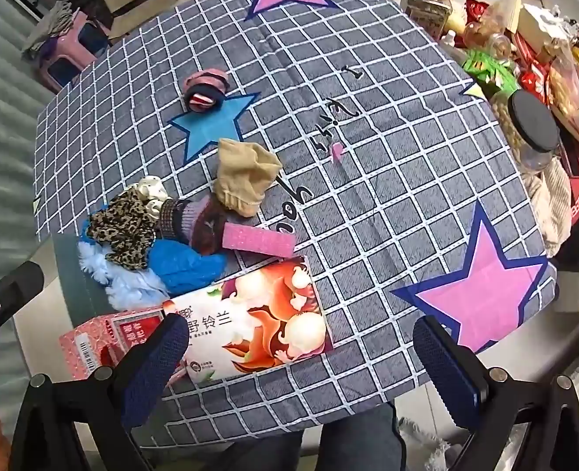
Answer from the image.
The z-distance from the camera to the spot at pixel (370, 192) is 298 millimeters.
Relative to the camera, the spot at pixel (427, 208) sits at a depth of 288 millimeters.
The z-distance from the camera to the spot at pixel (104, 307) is 288 millimeters.
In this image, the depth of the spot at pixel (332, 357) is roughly 274 millimeters.
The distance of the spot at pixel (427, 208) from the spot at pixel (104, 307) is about 427 millimeters.
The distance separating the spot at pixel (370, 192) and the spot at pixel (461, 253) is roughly 134 millimeters.
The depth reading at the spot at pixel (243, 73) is 337 millimeters.
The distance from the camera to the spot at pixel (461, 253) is 275 millimeters.
